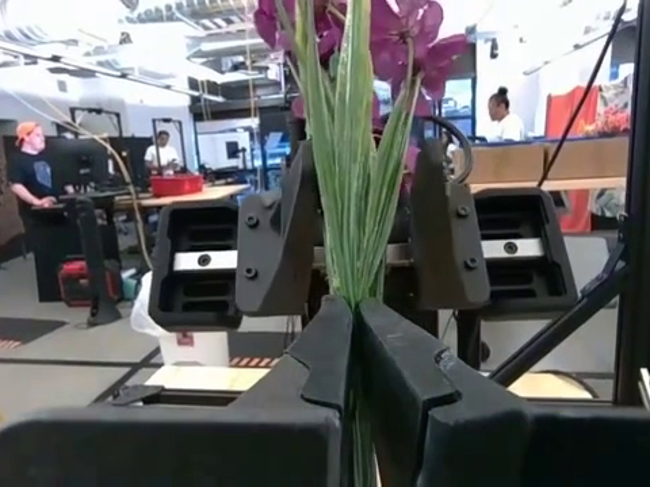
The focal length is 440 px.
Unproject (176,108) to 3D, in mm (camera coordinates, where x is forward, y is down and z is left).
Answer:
(5216, -1612, 1780)

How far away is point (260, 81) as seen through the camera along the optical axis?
5.20 m

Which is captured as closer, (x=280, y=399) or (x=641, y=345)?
(x=280, y=399)

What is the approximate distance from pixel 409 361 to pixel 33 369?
3406mm

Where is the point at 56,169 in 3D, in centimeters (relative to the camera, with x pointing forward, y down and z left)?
(386.2, -66.2, 241.3)

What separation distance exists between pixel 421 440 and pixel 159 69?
5.70m

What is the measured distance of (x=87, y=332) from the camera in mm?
3363

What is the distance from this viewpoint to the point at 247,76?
5.23 metres

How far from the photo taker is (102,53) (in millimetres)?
4867

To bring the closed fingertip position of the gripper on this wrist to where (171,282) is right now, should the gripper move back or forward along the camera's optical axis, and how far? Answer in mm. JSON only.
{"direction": "forward", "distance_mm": 90}

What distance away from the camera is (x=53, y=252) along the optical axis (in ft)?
13.03

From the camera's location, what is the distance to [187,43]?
5.02 metres

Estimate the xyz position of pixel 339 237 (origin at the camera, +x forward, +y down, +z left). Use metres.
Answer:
(0.113, -0.002, -0.004)

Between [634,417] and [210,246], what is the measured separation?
188 mm

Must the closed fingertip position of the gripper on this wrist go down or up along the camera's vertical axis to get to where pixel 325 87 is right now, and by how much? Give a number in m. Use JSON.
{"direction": "up", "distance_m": 0.062}

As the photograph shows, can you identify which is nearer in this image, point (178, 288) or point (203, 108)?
point (178, 288)

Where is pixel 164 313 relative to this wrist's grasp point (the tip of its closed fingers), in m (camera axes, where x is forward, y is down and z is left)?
(0.083, 0.011, 0.079)

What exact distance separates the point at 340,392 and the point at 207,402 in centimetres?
71.2

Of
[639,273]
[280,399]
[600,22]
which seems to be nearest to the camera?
[280,399]

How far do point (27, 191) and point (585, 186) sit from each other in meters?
4.24

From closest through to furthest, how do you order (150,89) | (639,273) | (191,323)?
(191,323) < (639,273) < (150,89)

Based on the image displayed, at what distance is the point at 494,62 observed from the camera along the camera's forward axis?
189.01 inches

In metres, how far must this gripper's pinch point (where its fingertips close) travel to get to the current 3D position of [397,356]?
0.04

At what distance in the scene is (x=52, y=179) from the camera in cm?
384.3

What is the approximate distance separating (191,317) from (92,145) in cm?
449.3

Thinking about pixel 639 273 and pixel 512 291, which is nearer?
pixel 512 291

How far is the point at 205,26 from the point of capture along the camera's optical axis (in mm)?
4881
